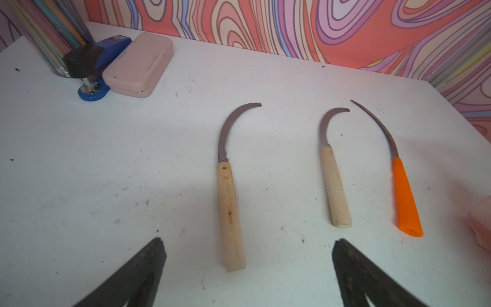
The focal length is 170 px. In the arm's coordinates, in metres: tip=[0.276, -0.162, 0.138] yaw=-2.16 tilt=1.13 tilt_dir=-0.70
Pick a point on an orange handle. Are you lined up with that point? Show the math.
Orange handle: at (410, 224)
Where the gripper would land if lowered vertically: (220, 269)
Gap right in the image: about 0.277 m
Gap up in the image: about 0.057 m
Image right, in the arm's axes = (cos(yaw), sin(yaw)) = (cos(-2.16), sin(-2.16)) = (-0.556, -0.831)
Image up, in the arm's axes = (-sin(yaw), cos(yaw)) = (0.831, -0.556)
Move = gap right * image right + gap up * image up = 0.277 * (-0.556, -0.831) + 0.057 * (0.831, -0.556) = (-0.107, -0.262) m
Target = tip + move = (0.276, -0.162) + (-0.107, -0.262) = (0.169, -0.424) m
Distance to move = sqrt((-0.107)^2 + (-0.262)^2) = 0.283 m
Lined up (within 0.02 m)? 0.283 >= 0.02, so no
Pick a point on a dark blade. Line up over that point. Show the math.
Dark blade: at (237, 112)
Where the gripper would land if lowered vertically: (220, 269)
Gap right in the image: about 0.010 m
Gap up in the image: about 0.244 m
Image right, in the arm's axes = (cos(yaw), sin(yaw)) = (cos(-2.16), sin(-2.16)) = (-0.556, -0.831)
Image up, in the arm's axes = (-sin(yaw), cos(yaw)) = (0.831, -0.556)
Move = gap right * image right + gap up * image up = 0.010 * (-0.556, -0.831) + 0.244 * (0.831, -0.556) = (0.197, -0.144) m
Target = tip + move = (0.276, -0.162) + (0.197, -0.144) = (0.473, -0.306) m
Distance to move = sqrt(0.197^2 + (-0.144)^2) = 0.244 m
Lined up before moving (within 0.02 m)? 0.244 >= 0.02, so no
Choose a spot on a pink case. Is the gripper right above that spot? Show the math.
Pink case: at (132, 76)
Where the gripper would land if lowered vertically: (220, 269)
Gap right in the image: about -0.179 m
Gap up in the image: about 0.255 m
Image right, in the arm's axes = (cos(yaw), sin(yaw)) = (cos(-2.16), sin(-2.16)) = (-0.556, -0.831)
Image up, in the arm's axes = (-sin(yaw), cos(yaw)) = (0.831, -0.556)
Move = gap right * image right + gap up * image up = -0.179 * (-0.556, -0.831) + 0.255 * (0.831, -0.556) = (0.311, 0.007) m
Target = tip + move = (0.276, -0.162) + (0.311, 0.007) = (0.587, -0.155) m
Distance to move = sqrt(0.311^2 + 0.007^2) = 0.311 m
Lined up (within 0.02 m)? 0.311 >= 0.02, so no
